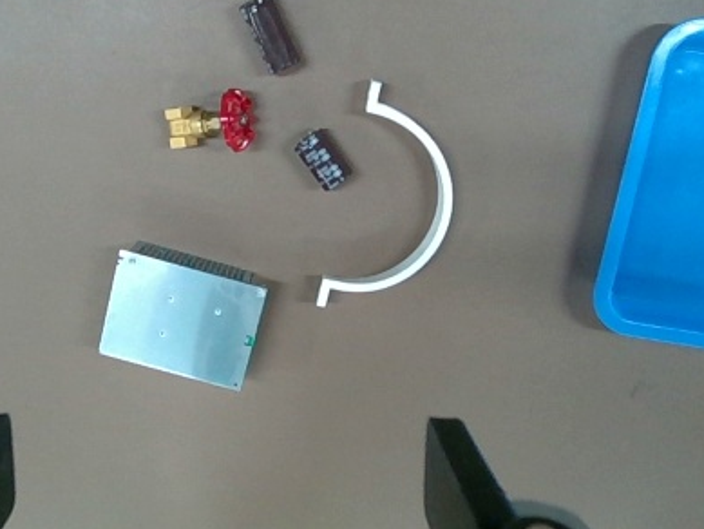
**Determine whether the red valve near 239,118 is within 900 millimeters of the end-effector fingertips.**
yes

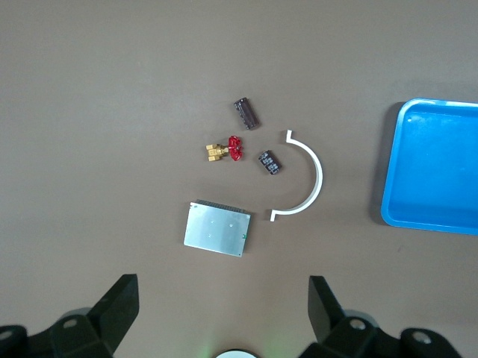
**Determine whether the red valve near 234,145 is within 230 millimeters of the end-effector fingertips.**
no

